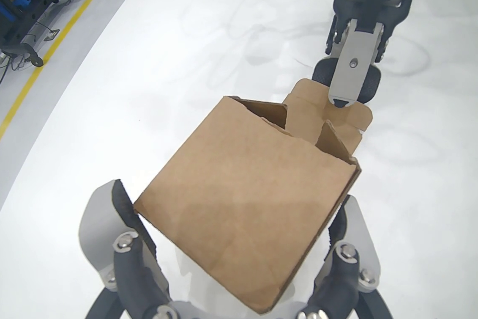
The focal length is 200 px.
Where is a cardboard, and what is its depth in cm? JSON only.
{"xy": [245, 197], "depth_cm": 9.3}
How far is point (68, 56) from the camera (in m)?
1.330
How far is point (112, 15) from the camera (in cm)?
141.0
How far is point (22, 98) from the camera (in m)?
1.273
